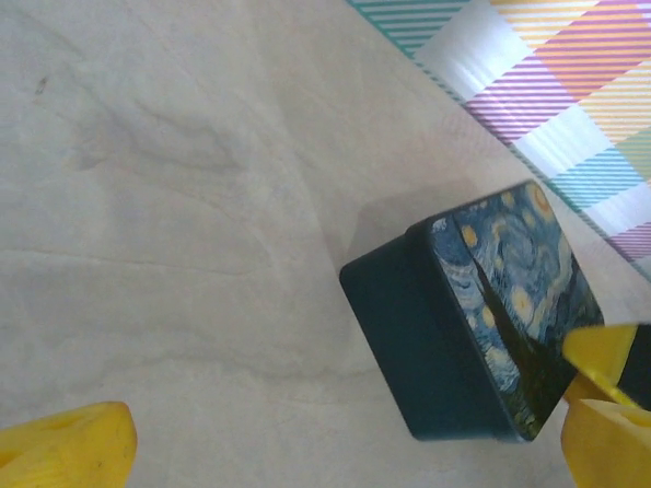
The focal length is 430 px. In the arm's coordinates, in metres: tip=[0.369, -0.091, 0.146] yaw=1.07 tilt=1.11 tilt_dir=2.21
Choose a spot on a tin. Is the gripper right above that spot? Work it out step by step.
Tin: at (481, 317)
Where the gripper would land: (154, 458)
Gap right in the picture: about 0.122 m
Gap up in the picture: about 0.065 m
Picture right, in the arm's axes = (cos(yaw), sin(yaw)) = (cos(1.07), sin(1.07)) = (0.480, 0.877)
Picture up, in the arm's axes = (-sin(yaw), cos(yaw)) = (-0.877, 0.480)
Move = gap right * picture right + gap up * picture up = 0.122 * (0.480, 0.877) + 0.065 * (-0.877, 0.480) = (0.002, 0.138) m
Target = tip + move = (0.369, -0.091) + (0.002, 0.138) = (0.371, 0.047) m
Length of the move = sqrt(0.002^2 + 0.138^2) = 0.138 m
Lined up (within 0.02 m)? 0.138 >= 0.02, so no
